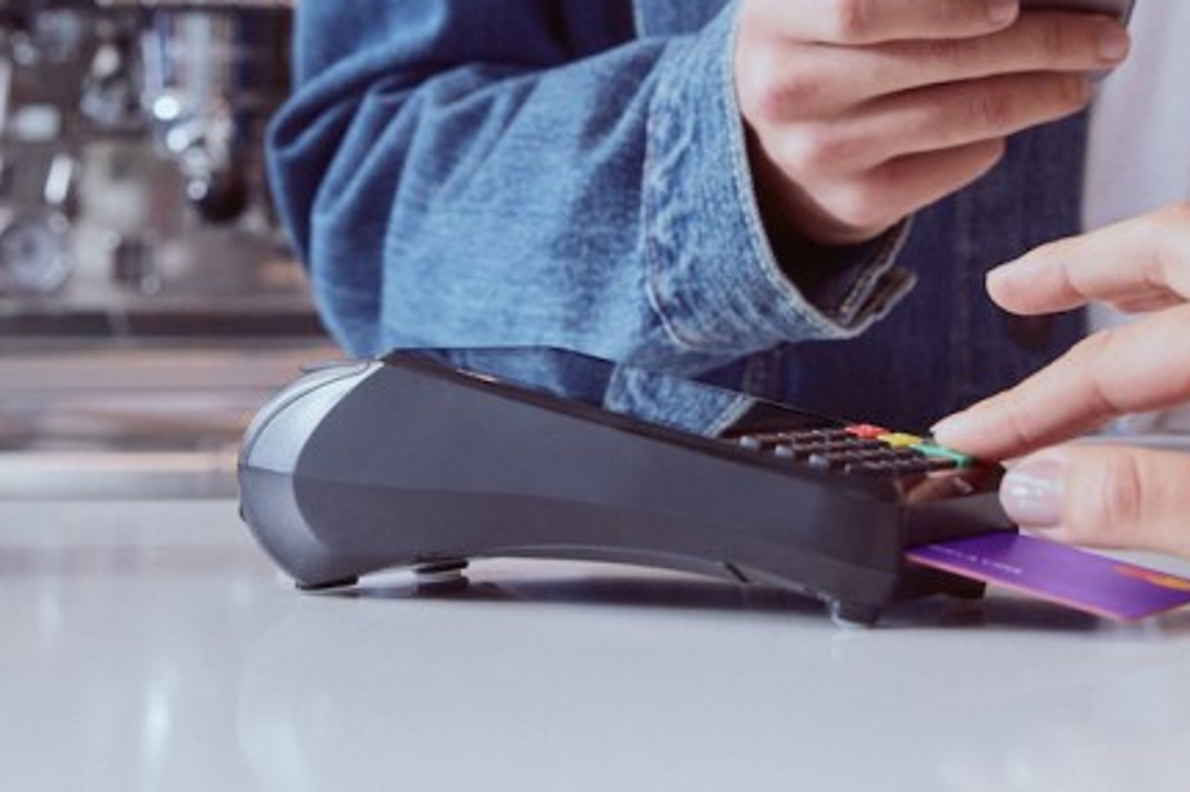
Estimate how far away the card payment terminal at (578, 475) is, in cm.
58.3
